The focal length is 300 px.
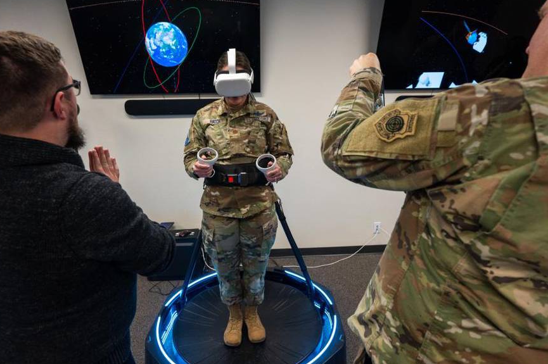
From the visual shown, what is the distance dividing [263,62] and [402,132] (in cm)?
217

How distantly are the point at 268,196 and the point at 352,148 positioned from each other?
116 centimetres

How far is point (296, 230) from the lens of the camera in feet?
10.3

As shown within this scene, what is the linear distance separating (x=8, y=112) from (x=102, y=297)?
21.3 inches

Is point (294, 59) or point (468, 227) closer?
point (468, 227)

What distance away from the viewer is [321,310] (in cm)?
217

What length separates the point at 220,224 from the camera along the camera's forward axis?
1.79 metres

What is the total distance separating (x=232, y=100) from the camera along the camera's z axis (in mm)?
1761

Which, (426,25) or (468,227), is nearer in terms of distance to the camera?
(468,227)

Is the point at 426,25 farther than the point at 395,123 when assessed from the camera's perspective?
Yes

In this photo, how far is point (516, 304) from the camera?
2.07 feet

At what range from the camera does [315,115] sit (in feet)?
9.20

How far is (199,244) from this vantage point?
216 centimetres

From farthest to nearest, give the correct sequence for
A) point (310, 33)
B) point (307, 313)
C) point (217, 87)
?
point (310, 33) > point (307, 313) > point (217, 87)

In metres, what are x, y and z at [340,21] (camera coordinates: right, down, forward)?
(0.56, -1.36, 2.57)

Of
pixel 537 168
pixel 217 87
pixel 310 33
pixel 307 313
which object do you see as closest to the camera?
pixel 537 168

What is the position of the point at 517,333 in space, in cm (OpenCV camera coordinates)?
(53, 33, 67)

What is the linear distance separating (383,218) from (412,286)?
2586 mm

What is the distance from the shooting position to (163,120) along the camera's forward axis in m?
2.69

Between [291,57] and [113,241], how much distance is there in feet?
7.51

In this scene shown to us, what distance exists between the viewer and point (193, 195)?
9.63 ft

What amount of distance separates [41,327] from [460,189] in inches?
42.6

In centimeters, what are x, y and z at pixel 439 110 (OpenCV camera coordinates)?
(34, -15, 64)
